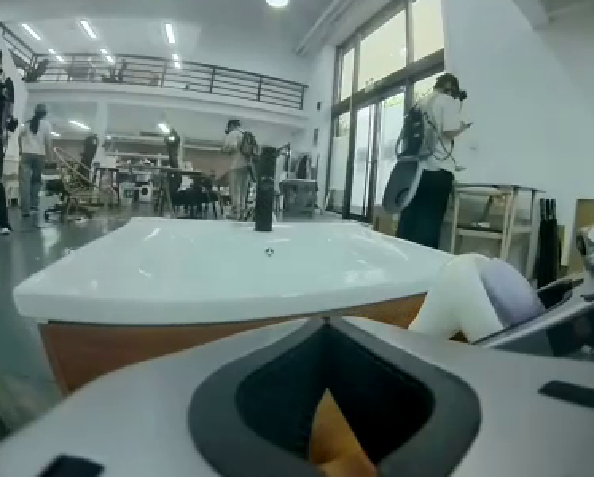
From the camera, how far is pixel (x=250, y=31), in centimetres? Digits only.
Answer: 493.8
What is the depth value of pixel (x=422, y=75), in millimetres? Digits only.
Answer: 2790
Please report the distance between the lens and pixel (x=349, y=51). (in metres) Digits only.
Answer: 4.518
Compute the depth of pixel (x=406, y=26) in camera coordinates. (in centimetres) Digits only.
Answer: 282.4
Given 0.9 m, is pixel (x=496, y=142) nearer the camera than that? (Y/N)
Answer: N
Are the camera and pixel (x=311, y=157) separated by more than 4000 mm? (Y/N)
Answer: Y
